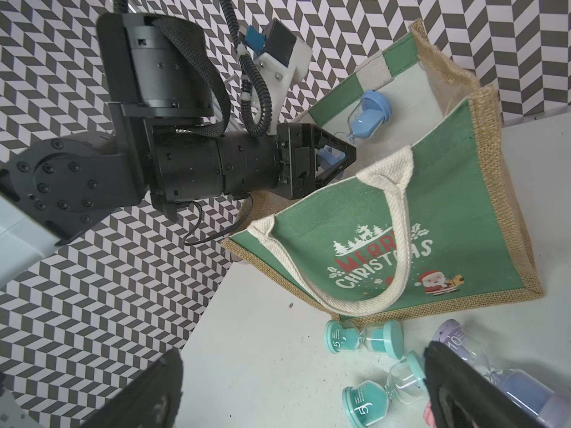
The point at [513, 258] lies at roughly 23.1 centimetres from the camera.
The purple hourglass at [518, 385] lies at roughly 20.2 centimetres from the camera.
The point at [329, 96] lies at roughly 32.1 centimetres from the camera.
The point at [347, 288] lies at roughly 28.8 centimetres from the camera.
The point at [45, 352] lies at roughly 51.5 centimetres from the camera.
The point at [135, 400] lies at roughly 6.9 centimetres from the camera.
